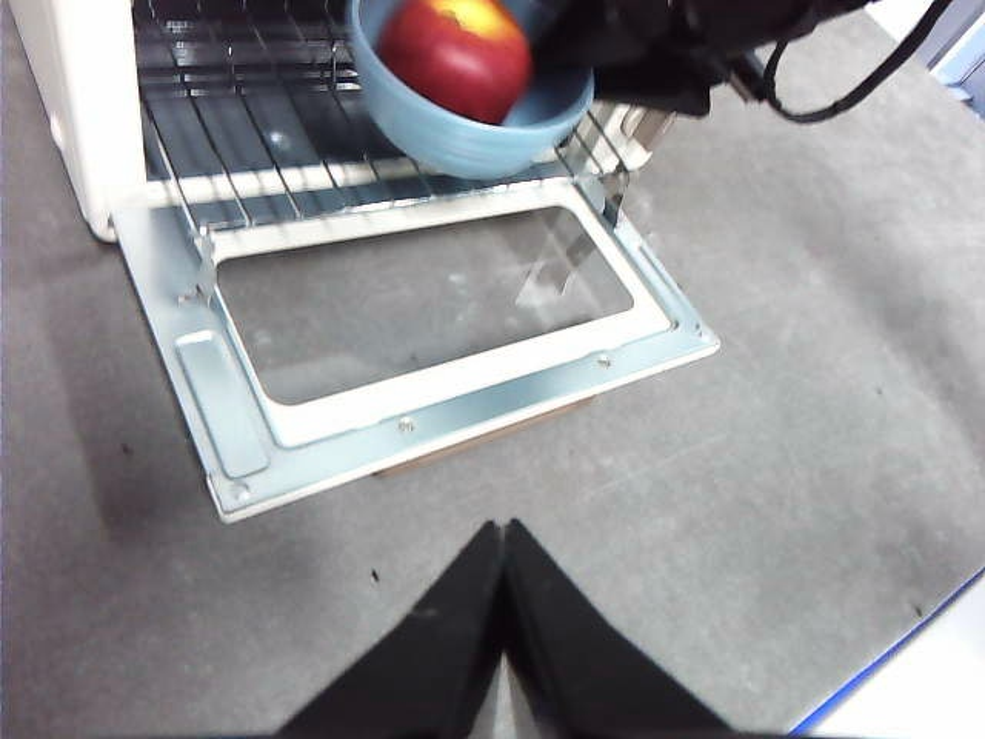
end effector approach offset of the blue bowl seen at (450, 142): 22.8 centimetres
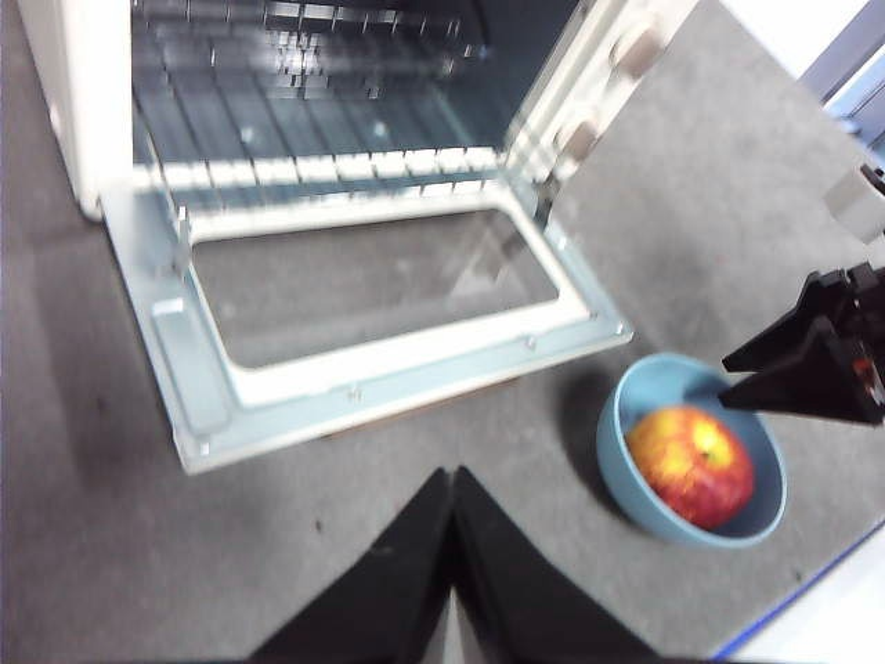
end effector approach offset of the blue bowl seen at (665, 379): 28.6 centimetres
